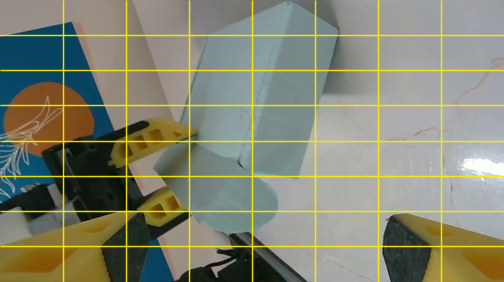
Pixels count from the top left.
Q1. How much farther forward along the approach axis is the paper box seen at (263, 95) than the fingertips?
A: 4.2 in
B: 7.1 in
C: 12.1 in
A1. A

